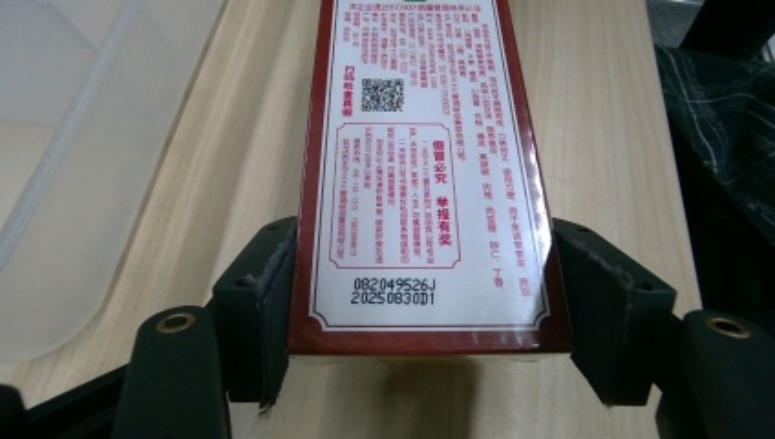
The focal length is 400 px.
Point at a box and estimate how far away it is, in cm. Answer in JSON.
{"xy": [428, 280], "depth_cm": 7.5}
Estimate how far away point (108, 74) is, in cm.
10.6
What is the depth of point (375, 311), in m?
0.073
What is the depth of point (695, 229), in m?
0.192
